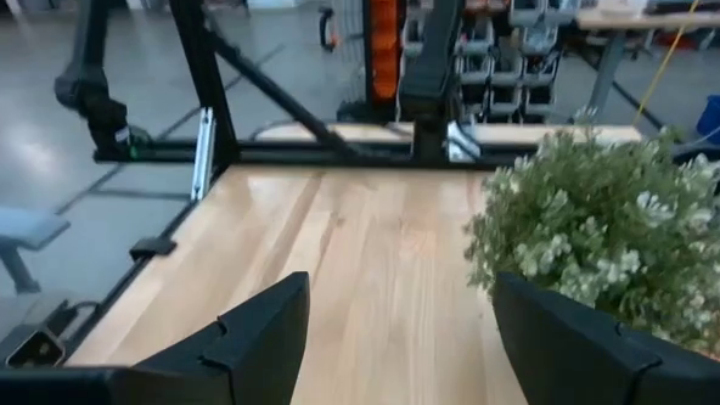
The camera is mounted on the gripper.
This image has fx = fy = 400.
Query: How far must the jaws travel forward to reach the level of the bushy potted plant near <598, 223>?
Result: 13.3 centimeters.
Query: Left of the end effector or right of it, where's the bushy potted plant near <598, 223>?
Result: Right.
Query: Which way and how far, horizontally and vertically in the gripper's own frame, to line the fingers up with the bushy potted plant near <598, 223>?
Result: 13.6 centimeters to the right / 3.2 centimeters down.
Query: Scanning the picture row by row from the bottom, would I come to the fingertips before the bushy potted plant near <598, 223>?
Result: Yes.
